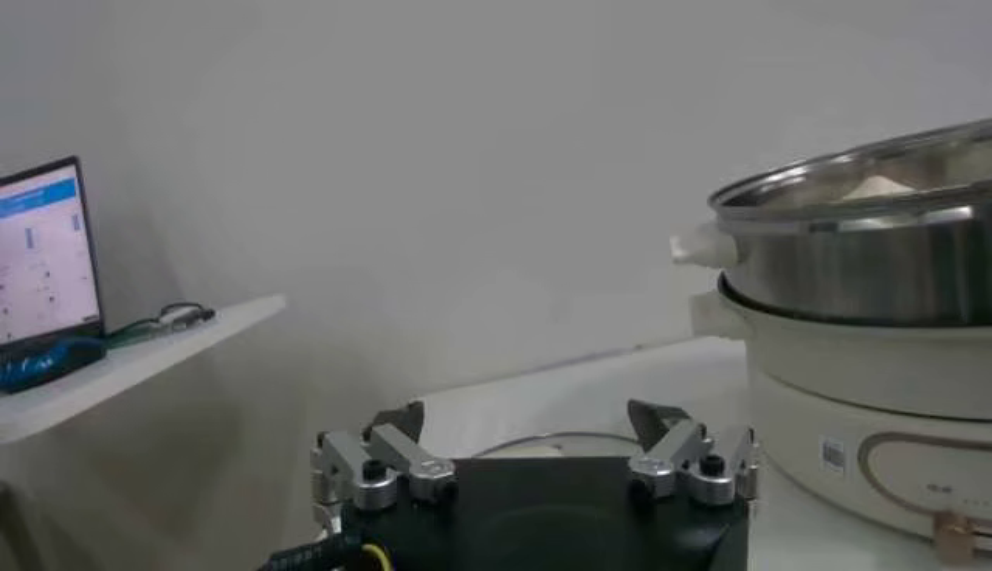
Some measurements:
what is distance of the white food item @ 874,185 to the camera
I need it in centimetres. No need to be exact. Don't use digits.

Forty-two centimetres

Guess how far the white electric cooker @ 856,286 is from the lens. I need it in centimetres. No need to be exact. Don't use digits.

Twenty-eight centimetres

